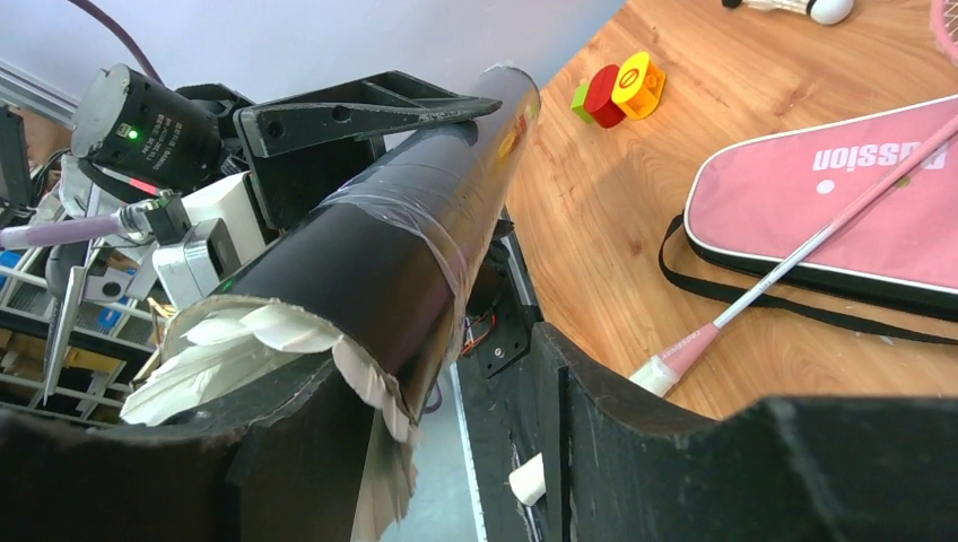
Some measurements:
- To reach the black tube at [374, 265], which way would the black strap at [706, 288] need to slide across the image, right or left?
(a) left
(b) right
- a
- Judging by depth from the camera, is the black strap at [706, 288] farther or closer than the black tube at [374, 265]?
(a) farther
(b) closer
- a
